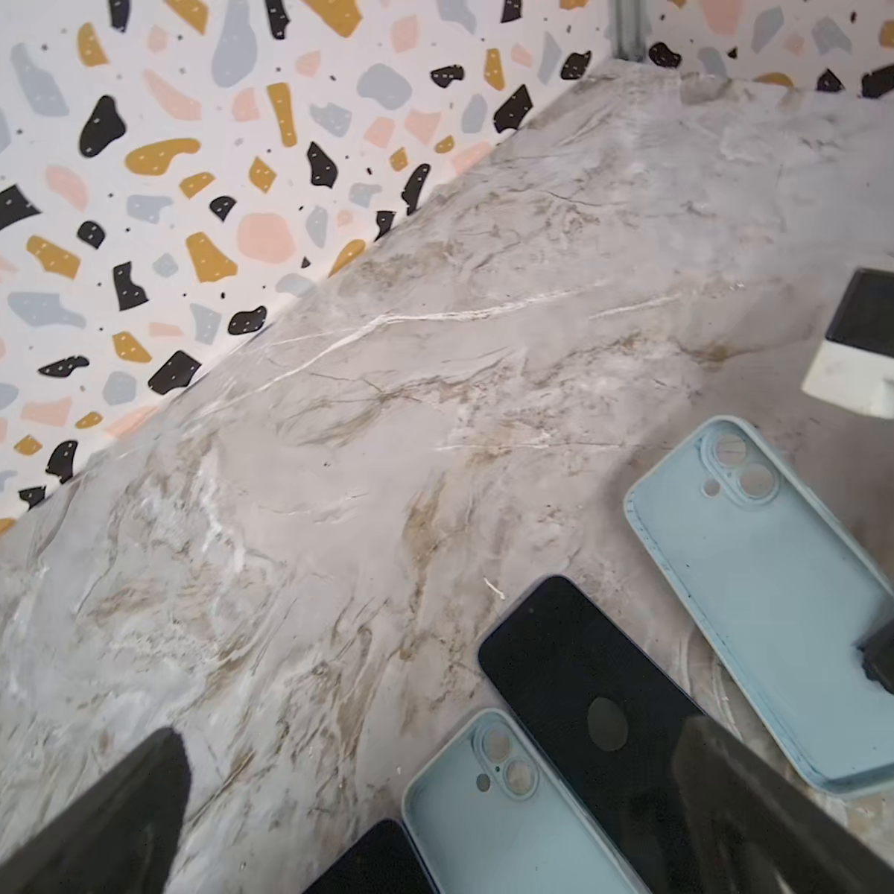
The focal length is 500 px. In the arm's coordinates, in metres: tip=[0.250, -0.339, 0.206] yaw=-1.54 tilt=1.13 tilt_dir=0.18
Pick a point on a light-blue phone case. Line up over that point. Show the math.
Light-blue phone case: at (793, 604)
Going straight down, the gripper lands at: (548, 827)
Error right in the picture ≈ 0.124 m
Error up in the picture ≈ 0.071 m
Picture right, in the arm's axes = (cos(yaw), sin(yaw)) = (cos(-1.54), sin(-1.54)) = (0.031, -1.000)
Picture up, in the arm's axes = (-sin(yaw), cos(yaw)) = (1.000, 0.031)
Move = error right × picture right + error up × picture up = 0.124 × (0.031, -1.000) + 0.071 × (1.000, 0.031) = (0.075, -0.122) m
Goal = tip + move = (0.250, -0.339) + (0.075, -0.122) = (0.325, -0.461) m
Distance to move = √(0.075² + (-0.122)²) = 0.143 m
Lined up before the move (within 0.02 m)? 0.143 ≥ 0.02, so no
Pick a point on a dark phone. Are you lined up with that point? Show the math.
Dark phone: at (375, 859)
Going straight down, the gripper lands at: (548, 827)
Error right in the picture ≈ -0.089 m
Error up in the picture ≈ -0.010 m
Picture right, in the arm's axes = (cos(yaw), sin(yaw)) = (cos(-1.54), sin(-1.54)) = (0.031, -1.000)
Picture up, in the arm's axes = (-sin(yaw), cos(yaw)) = (1.000, 0.031)
Move = error right × picture right + error up × picture up = -0.089 × (0.031, -1.000) + (-0.010) × (1.000, 0.031) = (-0.013, 0.089) m
Goal = tip + move = (0.250, -0.339) + (-0.013, 0.089) = (0.237, -0.250) m
Distance to move = √((-0.013)² + 0.089²) = 0.090 m
Lined up (within 0.02 m)? 0.090 ≥ 0.02, so no
